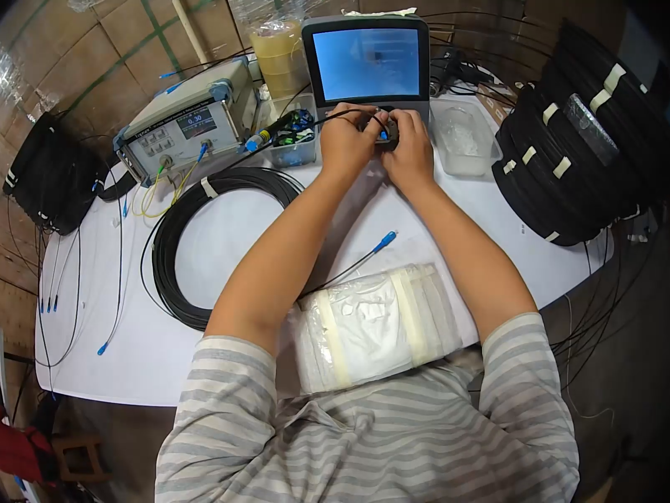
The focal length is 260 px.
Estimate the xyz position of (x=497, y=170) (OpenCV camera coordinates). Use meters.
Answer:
(0.319, -0.157, 0.414)

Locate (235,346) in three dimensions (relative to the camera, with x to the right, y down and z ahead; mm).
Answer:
(-99, 96, 233)

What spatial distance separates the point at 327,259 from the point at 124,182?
1.970 feet

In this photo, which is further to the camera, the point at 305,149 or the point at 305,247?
the point at 305,149

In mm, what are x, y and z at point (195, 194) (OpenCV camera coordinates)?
(-273, -115, 447)

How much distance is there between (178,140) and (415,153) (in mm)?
439

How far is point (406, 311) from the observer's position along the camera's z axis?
328mm

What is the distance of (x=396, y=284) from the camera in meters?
0.343

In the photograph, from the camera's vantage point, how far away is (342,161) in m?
0.338

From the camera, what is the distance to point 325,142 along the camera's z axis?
14.04 inches

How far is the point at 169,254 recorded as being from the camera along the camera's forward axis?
413mm

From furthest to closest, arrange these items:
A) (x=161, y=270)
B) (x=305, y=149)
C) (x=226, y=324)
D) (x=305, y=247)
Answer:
(x=305, y=149)
(x=161, y=270)
(x=305, y=247)
(x=226, y=324)

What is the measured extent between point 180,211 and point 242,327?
315 millimetres

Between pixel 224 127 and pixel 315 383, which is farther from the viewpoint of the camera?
pixel 224 127

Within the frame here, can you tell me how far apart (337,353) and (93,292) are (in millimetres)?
628

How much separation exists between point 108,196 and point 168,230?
383 millimetres

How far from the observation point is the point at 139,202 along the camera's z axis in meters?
0.510

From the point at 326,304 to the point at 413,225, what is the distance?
19.8 cm

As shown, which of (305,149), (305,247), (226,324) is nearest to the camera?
(226,324)

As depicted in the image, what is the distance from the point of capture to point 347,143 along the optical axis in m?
0.336

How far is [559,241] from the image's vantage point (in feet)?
1.138

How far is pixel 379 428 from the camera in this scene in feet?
0.911

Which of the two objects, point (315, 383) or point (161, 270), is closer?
point (315, 383)
